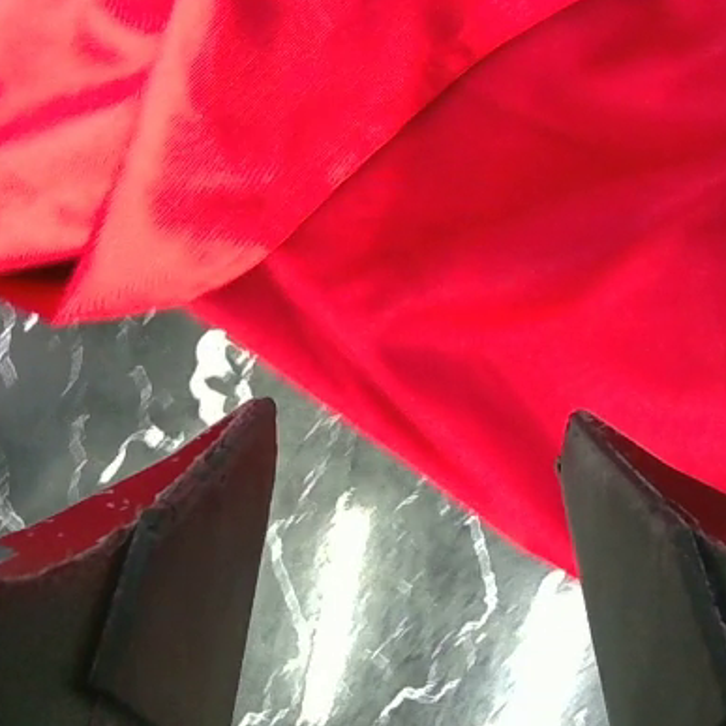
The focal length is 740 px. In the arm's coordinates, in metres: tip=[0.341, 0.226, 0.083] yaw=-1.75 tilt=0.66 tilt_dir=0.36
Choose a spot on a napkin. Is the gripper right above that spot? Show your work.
Napkin: at (522, 244)
Spot straight below the gripper: (497, 331)
Offset right in the picture ≈ 0.006 m
Offset up in the picture ≈ 0.024 m
Picture right, in the arm's axes = (cos(yaw), sin(yaw)) = (cos(-1.75), sin(-1.75)) = (-0.178, -0.984)
Picture up, in the arm's axes = (-sin(yaw), cos(yaw)) = (0.984, -0.178)
Move = offset right · picture right + offset up · picture up = 0.006 · (-0.178, -0.984) + 0.024 · (0.984, -0.178) = (0.023, -0.010) m
Goal = tip + move = (0.341, 0.226) + (0.023, -0.010) = (0.364, 0.216) m
Distance to move = √(0.023² + (-0.010)²) = 0.025 m
Lined up (within 0.02 m)? 0.025 ≥ 0.02, so no
